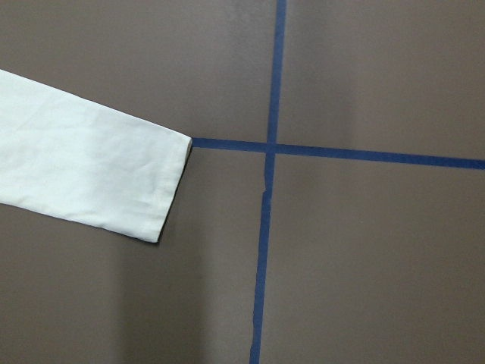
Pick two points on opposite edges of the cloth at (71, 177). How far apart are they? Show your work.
Actual span: about 12.4 cm
Opposite edges: (58, 217), (97, 104)
Apparent span = sqrt((97 - 58)^2 + (217 - 104)^2) = 120 px
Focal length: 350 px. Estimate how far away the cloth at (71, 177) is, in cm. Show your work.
Depth = focal length * actual span / apparent span = 350 * 12.4 / 120 = 36.2 cm
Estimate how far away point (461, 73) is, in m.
0.361
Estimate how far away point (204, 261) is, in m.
0.361
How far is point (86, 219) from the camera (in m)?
0.361
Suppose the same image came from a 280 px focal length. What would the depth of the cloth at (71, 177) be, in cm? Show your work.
Depth = focal length * actual span / apparent span = 280 * 12.4 / 120 = 28.9 cm
